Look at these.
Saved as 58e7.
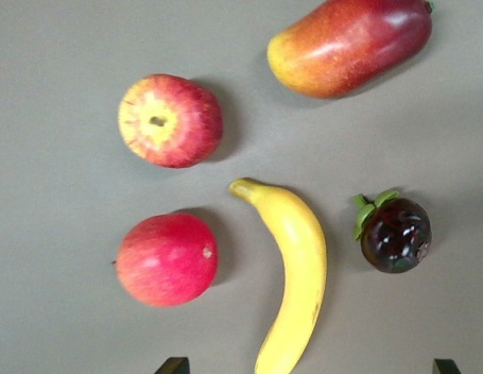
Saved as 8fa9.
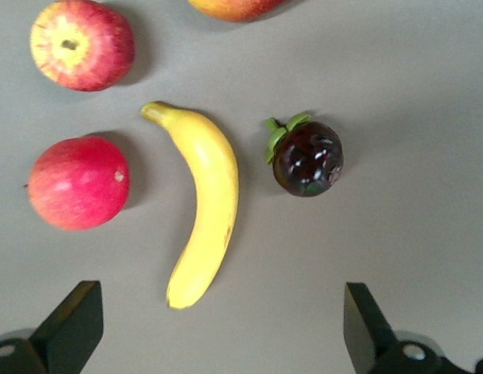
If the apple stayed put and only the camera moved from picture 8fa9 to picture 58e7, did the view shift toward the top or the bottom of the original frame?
the top
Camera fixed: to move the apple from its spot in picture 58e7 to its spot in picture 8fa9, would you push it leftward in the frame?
yes
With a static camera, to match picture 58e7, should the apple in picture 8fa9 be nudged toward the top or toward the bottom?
toward the bottom
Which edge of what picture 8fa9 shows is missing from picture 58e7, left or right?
right
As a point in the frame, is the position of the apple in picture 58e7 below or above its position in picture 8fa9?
below
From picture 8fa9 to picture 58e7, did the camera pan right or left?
left
